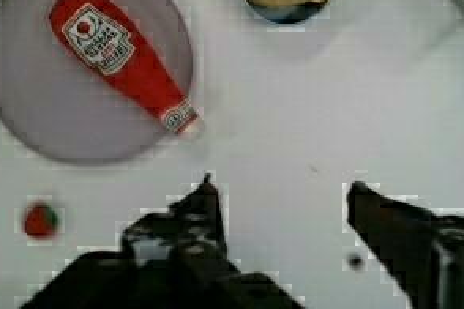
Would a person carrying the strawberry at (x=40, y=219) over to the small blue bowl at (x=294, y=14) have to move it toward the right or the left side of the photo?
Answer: right
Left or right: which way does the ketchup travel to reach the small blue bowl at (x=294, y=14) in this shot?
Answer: right
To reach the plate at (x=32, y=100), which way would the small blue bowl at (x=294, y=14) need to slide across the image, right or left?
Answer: left
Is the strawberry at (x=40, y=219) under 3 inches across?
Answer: yes
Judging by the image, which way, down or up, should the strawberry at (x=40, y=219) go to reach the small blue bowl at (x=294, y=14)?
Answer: up
